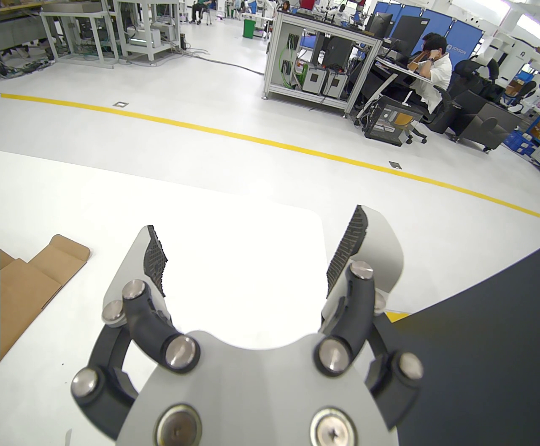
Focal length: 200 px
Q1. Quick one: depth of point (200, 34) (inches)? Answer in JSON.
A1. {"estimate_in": 187.6}

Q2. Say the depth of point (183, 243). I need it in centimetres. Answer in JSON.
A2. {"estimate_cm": 34.8}

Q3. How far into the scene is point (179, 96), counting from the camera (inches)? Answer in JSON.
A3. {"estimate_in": 91.2}

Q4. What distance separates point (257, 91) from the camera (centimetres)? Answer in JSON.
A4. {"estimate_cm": 276.7}

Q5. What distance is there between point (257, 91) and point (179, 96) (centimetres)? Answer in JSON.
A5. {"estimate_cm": 106.6}

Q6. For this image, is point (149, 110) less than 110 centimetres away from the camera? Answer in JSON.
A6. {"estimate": false}

